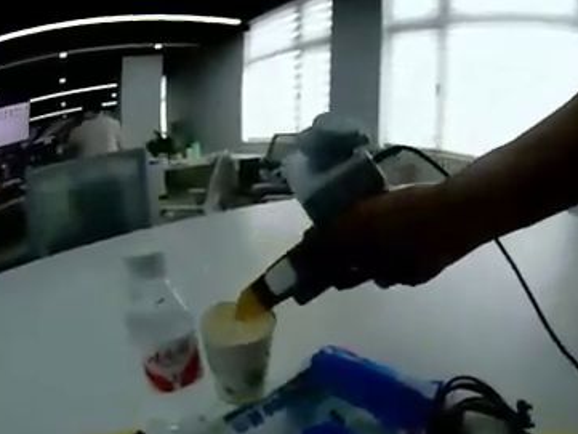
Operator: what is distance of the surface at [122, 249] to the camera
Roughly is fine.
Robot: 31 inches
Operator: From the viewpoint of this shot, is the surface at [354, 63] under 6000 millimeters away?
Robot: yes
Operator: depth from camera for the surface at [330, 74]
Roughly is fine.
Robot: 123 inches
